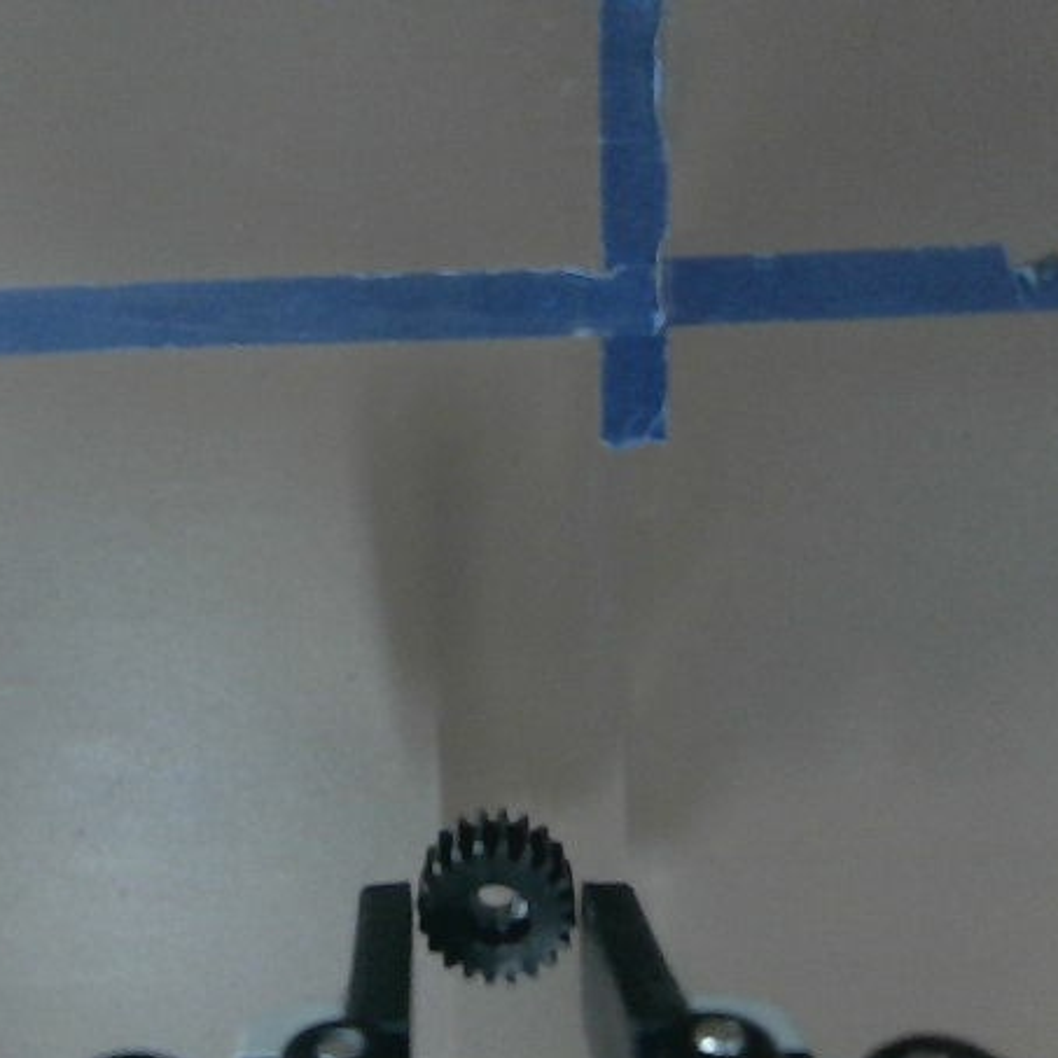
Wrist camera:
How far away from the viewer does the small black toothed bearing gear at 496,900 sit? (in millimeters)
163 millimeters

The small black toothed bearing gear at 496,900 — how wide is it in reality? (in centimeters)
2 centimeters

